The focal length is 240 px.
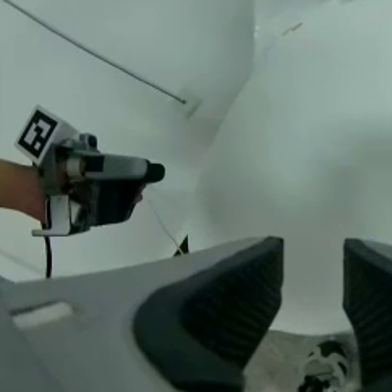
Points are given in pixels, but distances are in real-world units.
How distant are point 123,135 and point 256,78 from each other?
0.652m

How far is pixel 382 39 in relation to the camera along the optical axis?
16.9cm

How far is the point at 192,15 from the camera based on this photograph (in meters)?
0.782

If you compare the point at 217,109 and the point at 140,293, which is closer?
the point at 140,293

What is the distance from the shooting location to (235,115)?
393mm

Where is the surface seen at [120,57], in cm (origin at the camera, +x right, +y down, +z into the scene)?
(-28.9, -43.9, 80.4)

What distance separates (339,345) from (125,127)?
0.912m

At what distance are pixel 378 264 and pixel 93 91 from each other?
942 millimetres

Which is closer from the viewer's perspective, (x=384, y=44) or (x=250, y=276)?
(x=250, y=276)

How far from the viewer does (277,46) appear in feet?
1.162

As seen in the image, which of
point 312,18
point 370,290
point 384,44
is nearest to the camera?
point 370,290

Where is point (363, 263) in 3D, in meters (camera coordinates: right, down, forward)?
(0.061, 0.031, 0.083)

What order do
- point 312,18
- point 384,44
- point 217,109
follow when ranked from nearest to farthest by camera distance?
1. point 384,44
2. point 312,18
3. point 217,109

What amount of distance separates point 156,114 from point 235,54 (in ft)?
1.280

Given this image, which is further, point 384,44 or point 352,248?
point 384,44

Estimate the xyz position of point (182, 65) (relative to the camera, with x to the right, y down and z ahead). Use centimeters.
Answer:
(-8.0, -46.3, 85.9)

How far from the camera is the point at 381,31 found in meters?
0.172

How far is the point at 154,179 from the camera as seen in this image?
1.185 ft

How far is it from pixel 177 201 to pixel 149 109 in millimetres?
380

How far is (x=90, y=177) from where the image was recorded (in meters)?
0.340

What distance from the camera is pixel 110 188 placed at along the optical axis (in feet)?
1.234

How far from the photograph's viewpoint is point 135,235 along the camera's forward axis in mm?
1087

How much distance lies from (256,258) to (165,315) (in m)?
0.045
